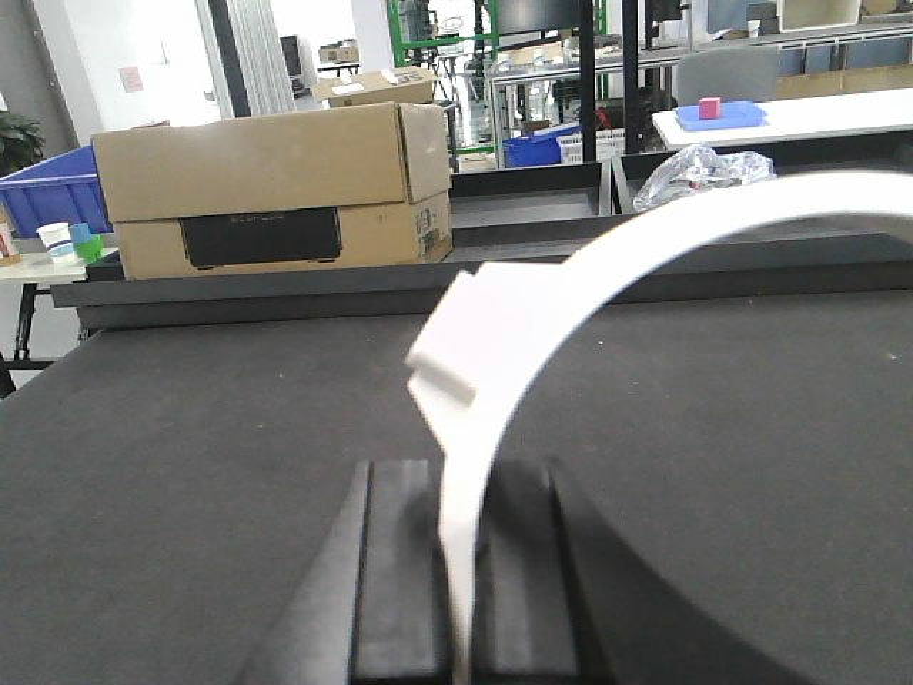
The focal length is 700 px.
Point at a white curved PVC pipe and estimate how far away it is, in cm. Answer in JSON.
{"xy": [502, 320], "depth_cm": 10.7}
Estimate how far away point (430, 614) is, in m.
0.077
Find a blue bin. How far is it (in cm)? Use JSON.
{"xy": [59, 189], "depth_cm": 166.6}
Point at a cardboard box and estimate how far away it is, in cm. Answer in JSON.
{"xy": [334, 189], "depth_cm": 97.0}
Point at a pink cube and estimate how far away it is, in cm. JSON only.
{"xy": [708, 106], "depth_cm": 208.4}
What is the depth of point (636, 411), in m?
0.707
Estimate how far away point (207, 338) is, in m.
1.022
